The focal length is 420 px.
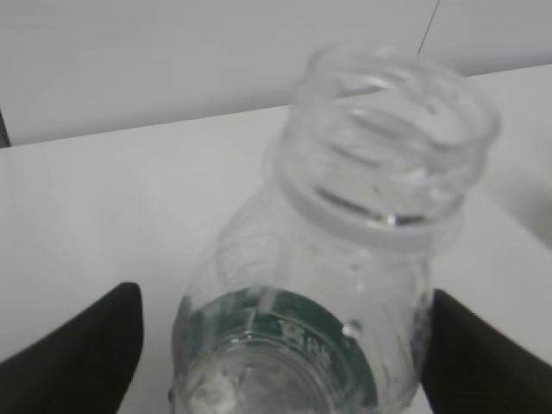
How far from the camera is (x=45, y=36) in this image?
0.915ft

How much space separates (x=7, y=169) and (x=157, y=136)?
0.103m

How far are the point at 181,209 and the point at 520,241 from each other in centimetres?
23.8

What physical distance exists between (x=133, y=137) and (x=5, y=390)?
27.8 cm

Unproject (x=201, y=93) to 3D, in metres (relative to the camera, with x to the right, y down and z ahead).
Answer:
(-0.065, -0.086, 0.369)

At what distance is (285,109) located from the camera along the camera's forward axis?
0.400 metres

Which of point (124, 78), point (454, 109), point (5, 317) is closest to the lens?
point (5, 317)

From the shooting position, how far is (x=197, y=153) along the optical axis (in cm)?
32.6

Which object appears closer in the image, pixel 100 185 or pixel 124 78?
pixel 100 185

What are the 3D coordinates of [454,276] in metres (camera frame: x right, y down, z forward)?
(0.112, 0.053, 0.268)

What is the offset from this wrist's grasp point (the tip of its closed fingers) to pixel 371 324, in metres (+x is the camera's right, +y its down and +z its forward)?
(0.049, 0.040, 0.110)

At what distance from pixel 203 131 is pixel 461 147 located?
23.7 cm

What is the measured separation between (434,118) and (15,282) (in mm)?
384

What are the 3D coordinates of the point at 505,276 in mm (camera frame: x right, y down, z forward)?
(148, 54, 276)

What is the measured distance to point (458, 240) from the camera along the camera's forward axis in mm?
296

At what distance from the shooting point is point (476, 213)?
322 mm

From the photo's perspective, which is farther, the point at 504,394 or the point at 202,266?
the point at 202,266

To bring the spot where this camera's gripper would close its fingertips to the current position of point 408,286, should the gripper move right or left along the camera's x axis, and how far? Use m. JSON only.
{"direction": "right", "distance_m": 0.077}

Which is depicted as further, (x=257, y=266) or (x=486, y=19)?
(x=486, y=19)

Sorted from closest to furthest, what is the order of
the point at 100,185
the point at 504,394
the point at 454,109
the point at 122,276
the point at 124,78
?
the point at 504,394 → the point at 122,276 → the point at 100,185 → the point at 124,78 → the point at 454,109

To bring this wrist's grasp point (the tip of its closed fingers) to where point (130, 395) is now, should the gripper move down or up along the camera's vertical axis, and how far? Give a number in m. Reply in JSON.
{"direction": "down", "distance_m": 0.056}

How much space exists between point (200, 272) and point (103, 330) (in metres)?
0.146

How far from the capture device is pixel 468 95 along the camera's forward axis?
0.492m

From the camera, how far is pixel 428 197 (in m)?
0.328

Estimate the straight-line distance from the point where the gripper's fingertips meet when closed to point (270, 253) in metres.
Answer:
0.140

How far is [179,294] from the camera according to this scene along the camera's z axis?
226 millimetres

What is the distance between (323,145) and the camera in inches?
14.27
